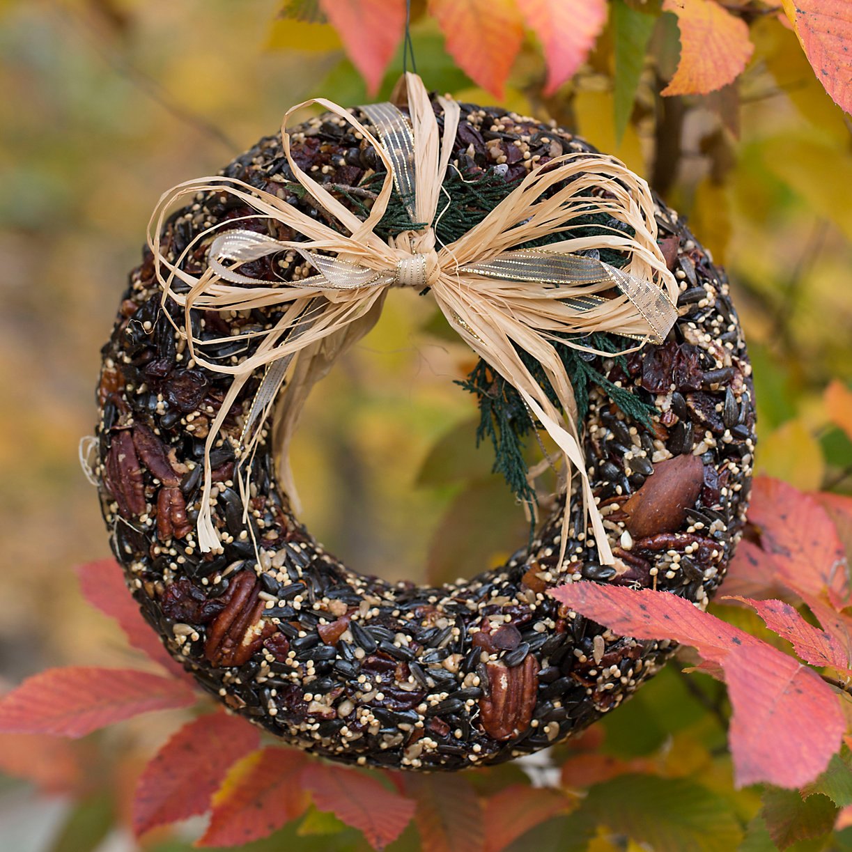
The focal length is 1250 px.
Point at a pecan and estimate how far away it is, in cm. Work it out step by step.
Location: (237, 623)
Edges: (224, 665), (253, 572)
Size in pixels = sqrt((253 - 224)^2 + (665 - 572)^2) = 97 px
Actual size ≈ 3.1 cm
Distance from the camera = focal length * actual size / size in pixels = 1250 * 3.1 / 97 = 39.9 cm
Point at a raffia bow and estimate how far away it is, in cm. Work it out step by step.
Location: (451, 274)
Edges: (166, 295), (664, 262)
Size in pixels = sqrt((664 - 166)^2 + (295 - 262)^2) = 499 px
Actual size ≈ 15.6 cm
Distance from the camera = focal length * actual size / size in pixels = 1250 * 15.6 / 499 = 39.1 cm
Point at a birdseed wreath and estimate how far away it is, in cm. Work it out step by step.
Location: (546, 366)
Edges: (260, 723), (577, 141)
Size in pixels = sqrt((577 - 260)^2 + (723 - 141)^2) = 663 px
Actual size ≈ 21.1 cm
Distance from the camera = focal length * actual size / size in pixels = 1250 * 21.1 / 663 = 39.8 cm
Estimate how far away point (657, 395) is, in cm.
39.8
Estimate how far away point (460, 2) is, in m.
0.387
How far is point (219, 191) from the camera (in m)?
0.402
